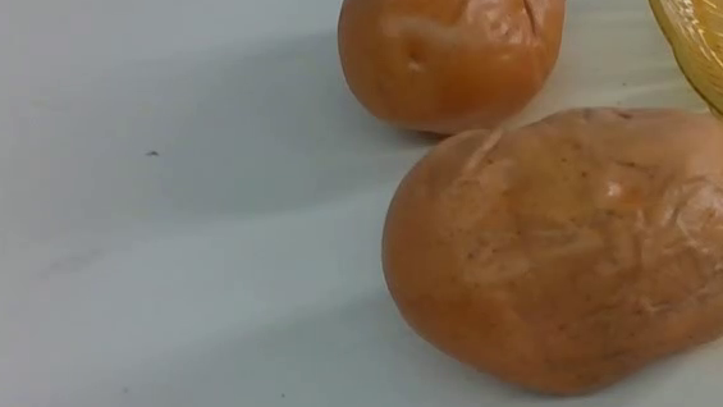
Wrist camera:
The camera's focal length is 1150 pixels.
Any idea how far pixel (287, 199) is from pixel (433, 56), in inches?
Roughly 2.6 inches
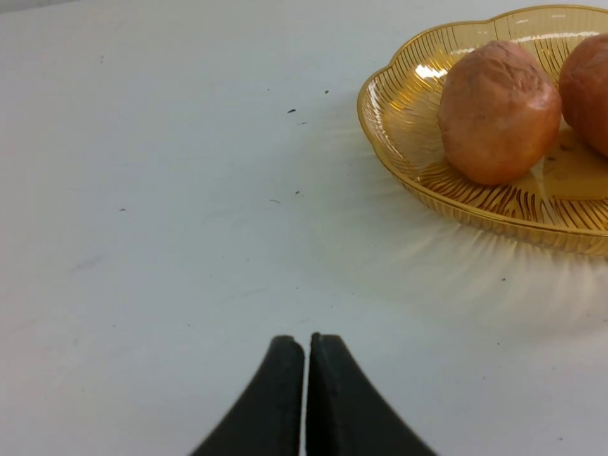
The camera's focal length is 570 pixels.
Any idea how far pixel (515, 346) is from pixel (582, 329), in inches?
Roughly 1.3 inches
